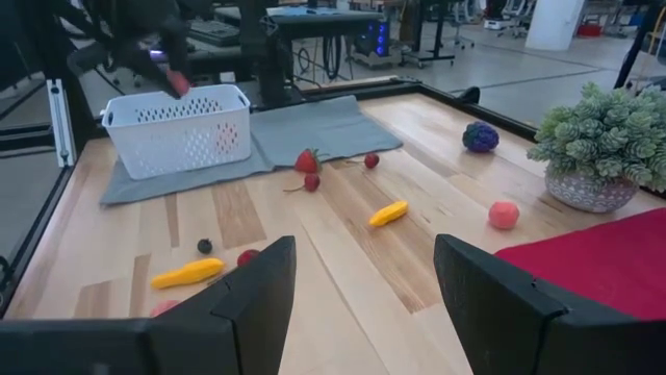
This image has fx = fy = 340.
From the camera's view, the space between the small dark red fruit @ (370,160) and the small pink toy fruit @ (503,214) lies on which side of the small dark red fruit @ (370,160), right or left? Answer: Right.
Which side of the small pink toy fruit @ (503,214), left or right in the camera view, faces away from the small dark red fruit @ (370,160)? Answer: Right.
